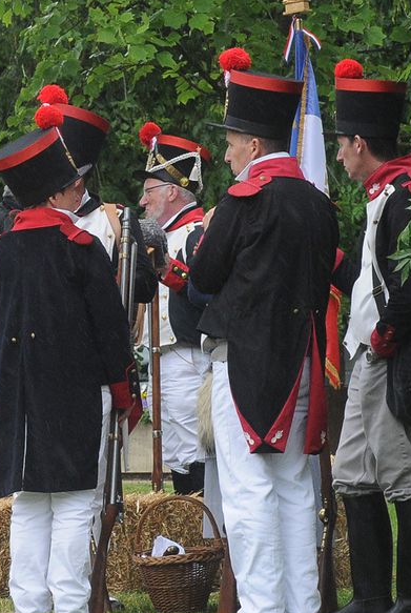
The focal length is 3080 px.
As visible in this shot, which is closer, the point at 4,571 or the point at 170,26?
the point at 4,571

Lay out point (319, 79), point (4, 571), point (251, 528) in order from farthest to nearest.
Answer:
1. point (319, 79)
2. point (4, 571)
3. point (251, 528)

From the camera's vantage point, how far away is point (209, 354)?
13.6 meters

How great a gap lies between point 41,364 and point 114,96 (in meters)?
23.5

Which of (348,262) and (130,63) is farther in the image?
(130,63)

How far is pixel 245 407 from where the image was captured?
1275 centimetres

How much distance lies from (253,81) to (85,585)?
2.28 metres

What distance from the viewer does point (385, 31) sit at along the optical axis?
2828 centimetres

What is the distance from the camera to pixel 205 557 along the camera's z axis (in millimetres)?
14337

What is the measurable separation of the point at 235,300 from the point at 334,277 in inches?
63.0

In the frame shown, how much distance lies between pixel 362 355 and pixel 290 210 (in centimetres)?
99

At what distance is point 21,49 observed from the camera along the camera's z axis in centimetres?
2925

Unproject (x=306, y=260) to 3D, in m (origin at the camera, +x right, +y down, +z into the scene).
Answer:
(0.43, -0.19, 13.00)

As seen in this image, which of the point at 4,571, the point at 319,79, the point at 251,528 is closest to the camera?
the point at 251,528

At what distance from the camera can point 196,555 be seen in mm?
14274

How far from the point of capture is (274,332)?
1281 cm

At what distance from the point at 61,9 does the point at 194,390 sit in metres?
8.99

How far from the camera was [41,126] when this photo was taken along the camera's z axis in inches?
540

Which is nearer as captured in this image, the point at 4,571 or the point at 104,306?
the point at 104,306

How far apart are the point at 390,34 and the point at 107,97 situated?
35.7 ft

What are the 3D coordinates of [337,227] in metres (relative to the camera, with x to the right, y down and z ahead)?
(0.59, -0.35, 13.69)

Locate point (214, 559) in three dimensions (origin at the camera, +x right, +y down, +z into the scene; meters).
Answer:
(0.04, 1.19, 14.45)

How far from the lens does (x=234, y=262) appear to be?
12991 mm
